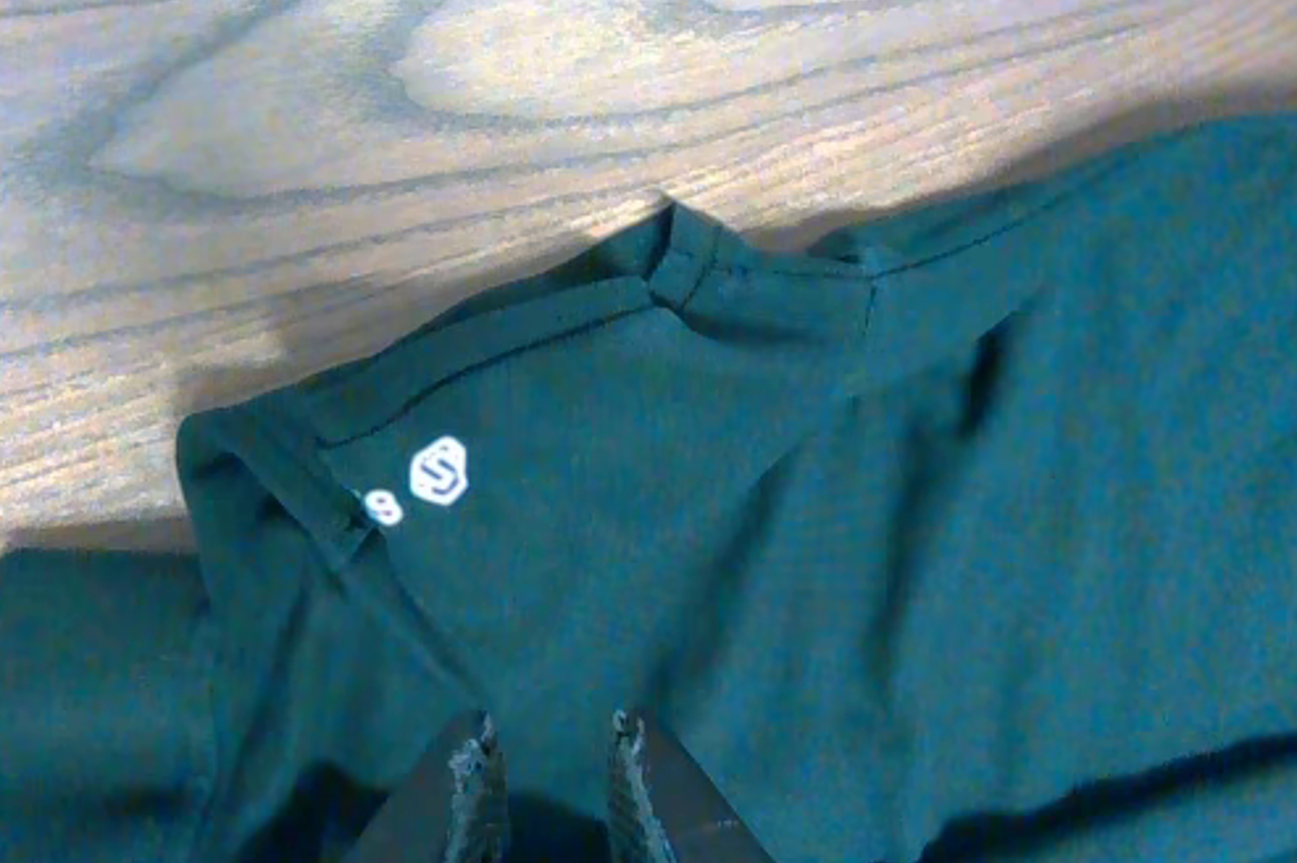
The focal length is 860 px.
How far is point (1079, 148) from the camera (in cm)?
31.1
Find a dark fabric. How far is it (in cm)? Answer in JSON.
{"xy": [922, 511], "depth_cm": 27.3}
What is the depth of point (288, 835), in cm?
21.9
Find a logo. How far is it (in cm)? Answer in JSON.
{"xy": [440, 459], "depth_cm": 22.5}
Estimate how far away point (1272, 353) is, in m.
0.313
